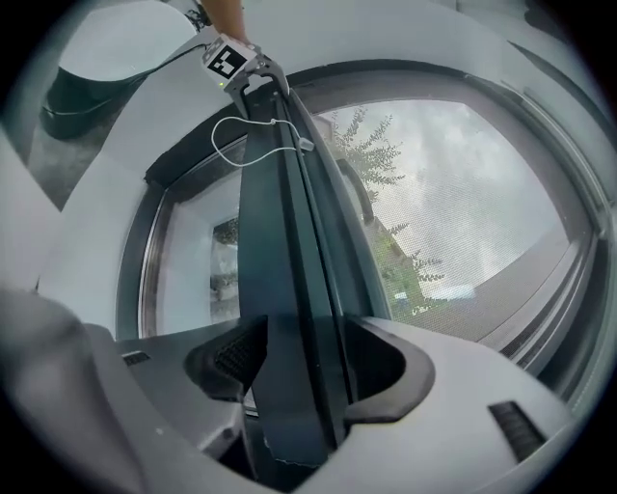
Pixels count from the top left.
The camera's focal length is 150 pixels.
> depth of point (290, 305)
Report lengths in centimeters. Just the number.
11.6
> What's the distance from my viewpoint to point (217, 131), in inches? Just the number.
14.5
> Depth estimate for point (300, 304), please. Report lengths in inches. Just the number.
4.5
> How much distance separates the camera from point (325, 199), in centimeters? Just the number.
13.9
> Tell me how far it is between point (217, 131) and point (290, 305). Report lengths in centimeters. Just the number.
58.2
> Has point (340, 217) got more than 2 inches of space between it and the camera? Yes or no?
Yes.
